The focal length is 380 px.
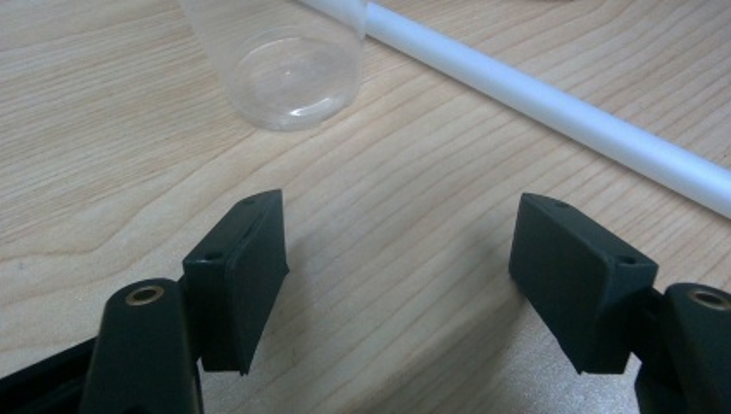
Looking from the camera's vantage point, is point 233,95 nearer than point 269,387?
No

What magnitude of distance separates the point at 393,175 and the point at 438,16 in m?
0.084

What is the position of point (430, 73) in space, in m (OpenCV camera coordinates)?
(0.025, -0.051, 0.142)

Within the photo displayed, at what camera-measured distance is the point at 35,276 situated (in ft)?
0.338

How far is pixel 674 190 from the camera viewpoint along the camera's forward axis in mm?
117

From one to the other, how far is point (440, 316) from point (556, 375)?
0.031 metres

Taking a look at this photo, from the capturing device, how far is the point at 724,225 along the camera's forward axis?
112 mm

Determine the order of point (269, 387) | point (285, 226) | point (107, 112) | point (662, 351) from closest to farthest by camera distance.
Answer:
point (662, 351) < point (269, 387) < point (285, 226) < point (107, 112)

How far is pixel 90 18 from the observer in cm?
15.6

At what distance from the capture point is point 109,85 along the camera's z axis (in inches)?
5.41

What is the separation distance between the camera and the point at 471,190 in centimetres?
11.7

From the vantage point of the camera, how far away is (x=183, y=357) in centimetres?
5.1

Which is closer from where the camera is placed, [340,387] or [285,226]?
[340,387]

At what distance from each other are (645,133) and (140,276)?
0.158 metres

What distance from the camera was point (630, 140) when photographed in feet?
0.381

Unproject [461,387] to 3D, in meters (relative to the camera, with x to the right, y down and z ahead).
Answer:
(0.023, 0.044, 0.091)
